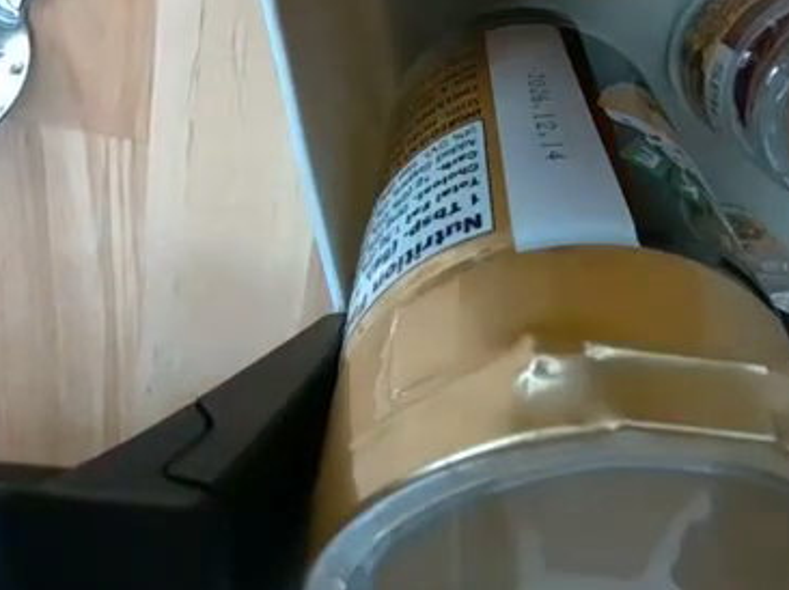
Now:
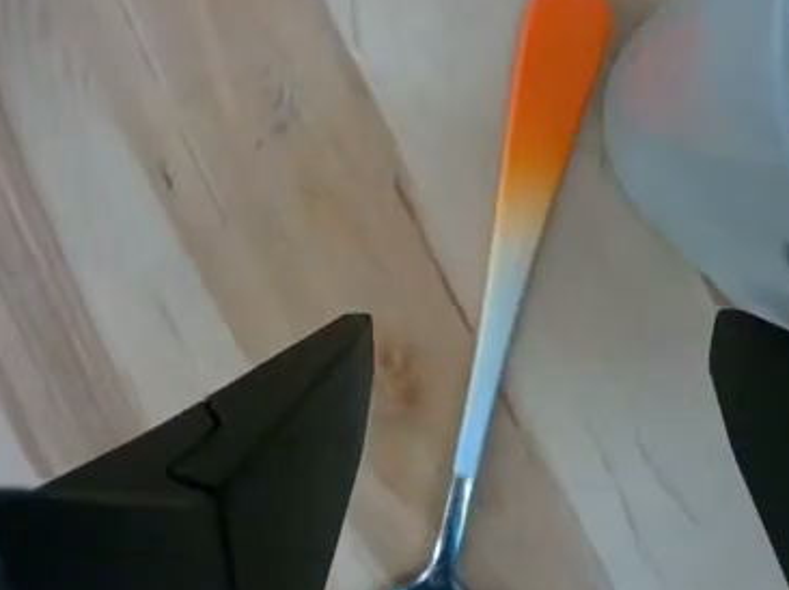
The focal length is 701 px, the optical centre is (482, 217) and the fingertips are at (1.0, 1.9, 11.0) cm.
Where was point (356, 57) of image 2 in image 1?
out of view
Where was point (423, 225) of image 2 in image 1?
out of view
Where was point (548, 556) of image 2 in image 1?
[116, 48]
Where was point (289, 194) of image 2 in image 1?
out of view
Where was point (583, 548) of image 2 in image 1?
[147, 62]
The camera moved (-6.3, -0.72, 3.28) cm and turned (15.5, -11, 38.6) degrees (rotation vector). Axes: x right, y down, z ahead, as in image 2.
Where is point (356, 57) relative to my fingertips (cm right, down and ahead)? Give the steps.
Same point in image 1: out of view, so can't triangulate
Depth by eye ≈ 12.4 cm
Right of the camera = (x − centre x) × depth / focal length = (356 − 482) × 12.4 / 701 = -2.2 cm
Down from the camera = (y − centre y) × depth / focal length = (57 − 217) × 12.4 / 701 = -2.8 cm
From the fingertips = (right, down, depth) − fingertips = (-2.2, -2.8, 12.4) − (1.0, 1.9, 11.0) = (-3.2, -4.7, 1.4) cm
Is that point where the fingertips would close? no
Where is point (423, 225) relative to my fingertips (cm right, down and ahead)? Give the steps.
Same point in image 1: out of view, so can't triangulate
Depth by eye ≈ 12.9 cm
Right of the camera = (x − centre x) × depth / focal length = (423 − 482) × 12.9 / 701 = -1.1 cm
Down from the camera = (y − centre y) × depth / focal length = (225 − 217) × 12.9 / 701 = 0.1 cm
From the fingertips = (right, down, depth) − fingertips = (-1.1, 0.1, 12.9) − (1.0, 1.9, 11.0) = (-2.1, -1.8, 1.9) cm
Is that point where the fingertips would close? no
